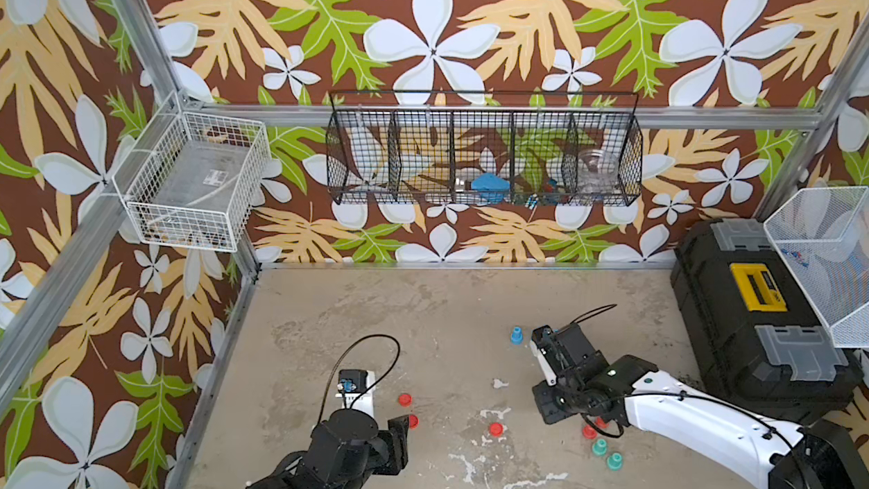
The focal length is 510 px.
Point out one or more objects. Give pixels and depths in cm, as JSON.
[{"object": "black toolbox", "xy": [749, 325], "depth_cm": 89.7}, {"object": "white wire basket", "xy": [184, 178], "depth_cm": 87.5}, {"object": "black wire basket", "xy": [489, 149], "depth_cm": 102.1}]
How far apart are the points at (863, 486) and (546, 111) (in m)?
0.737
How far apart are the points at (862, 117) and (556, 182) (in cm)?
52.6
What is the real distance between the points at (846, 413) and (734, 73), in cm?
64.1
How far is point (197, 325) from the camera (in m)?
1.043
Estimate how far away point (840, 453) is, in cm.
46.7
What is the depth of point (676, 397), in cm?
57.3
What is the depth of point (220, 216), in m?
0.776
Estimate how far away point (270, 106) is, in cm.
95.4
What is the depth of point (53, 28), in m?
0.671
